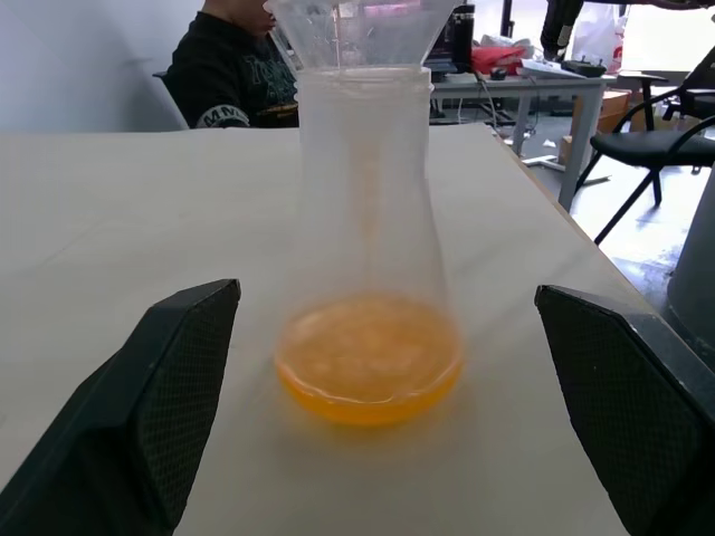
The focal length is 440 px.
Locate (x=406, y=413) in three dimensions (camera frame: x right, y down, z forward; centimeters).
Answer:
(2.1, 6.1, 18.6)

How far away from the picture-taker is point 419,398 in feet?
0.613

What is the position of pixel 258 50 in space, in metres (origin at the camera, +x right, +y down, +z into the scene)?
(-0.231, -0.519, 1.032)

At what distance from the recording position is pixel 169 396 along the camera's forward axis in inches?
2.53

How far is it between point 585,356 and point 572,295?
0.014 meters

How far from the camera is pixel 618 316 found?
2.91 inches

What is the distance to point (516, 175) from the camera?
471mm

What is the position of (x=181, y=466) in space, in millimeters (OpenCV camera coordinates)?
(-27, 31, 68)

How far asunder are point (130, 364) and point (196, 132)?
2.471ft

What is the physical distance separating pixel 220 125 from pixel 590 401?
95.5cm

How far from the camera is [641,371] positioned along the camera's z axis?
0.066 meters

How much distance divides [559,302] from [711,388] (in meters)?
0.035

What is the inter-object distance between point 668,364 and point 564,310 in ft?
0.093

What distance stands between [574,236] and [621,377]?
311 millimetres

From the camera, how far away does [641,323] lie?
0.072m

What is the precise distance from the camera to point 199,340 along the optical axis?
7.6cm

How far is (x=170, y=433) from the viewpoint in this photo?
64 mm

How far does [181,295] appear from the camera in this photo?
0.090 meters
